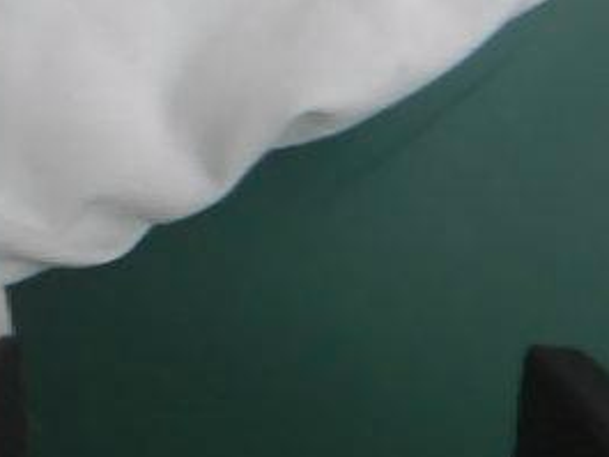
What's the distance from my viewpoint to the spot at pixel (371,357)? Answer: 7.7 in.
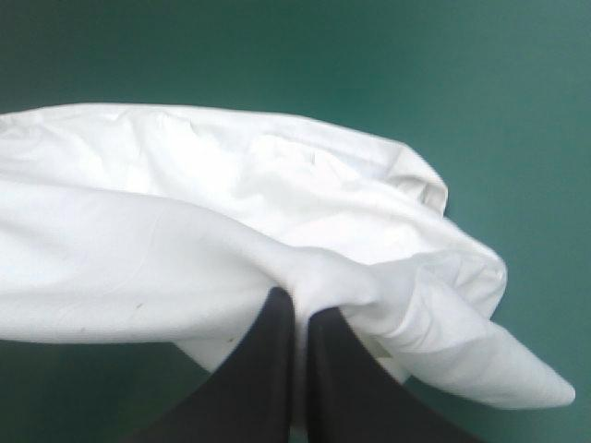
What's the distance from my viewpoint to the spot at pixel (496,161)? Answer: 13.6 in.
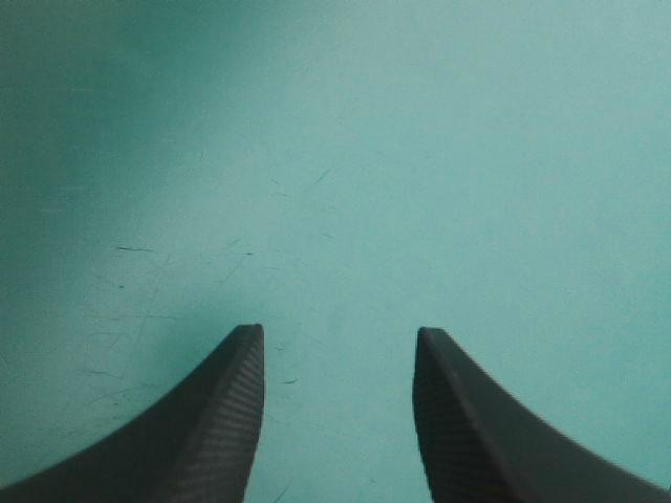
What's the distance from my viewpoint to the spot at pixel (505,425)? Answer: 3.1 in.
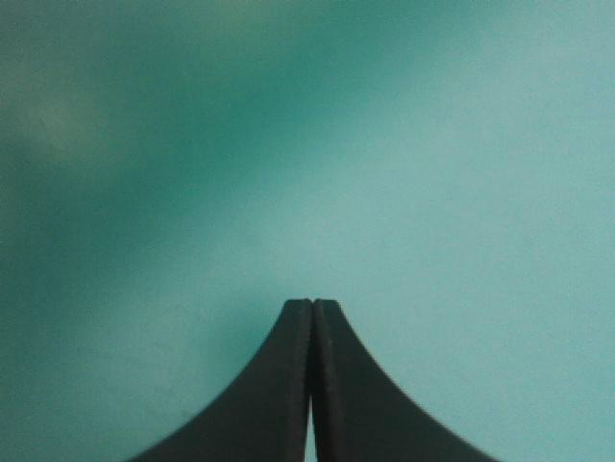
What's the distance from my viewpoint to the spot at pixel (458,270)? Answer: 14.5 in.
